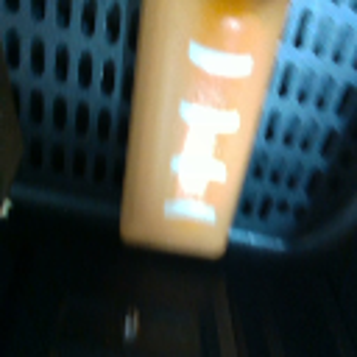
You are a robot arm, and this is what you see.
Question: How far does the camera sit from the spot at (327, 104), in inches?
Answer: about 7.1in

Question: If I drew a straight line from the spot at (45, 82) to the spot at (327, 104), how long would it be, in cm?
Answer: about 14.1cm

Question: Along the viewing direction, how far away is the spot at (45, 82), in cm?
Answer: about 16.7cm

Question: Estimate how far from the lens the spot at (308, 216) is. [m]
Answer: about 0.208m

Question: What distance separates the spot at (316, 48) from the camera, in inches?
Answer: about 6.7in

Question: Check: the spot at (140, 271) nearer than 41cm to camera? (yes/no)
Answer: yes

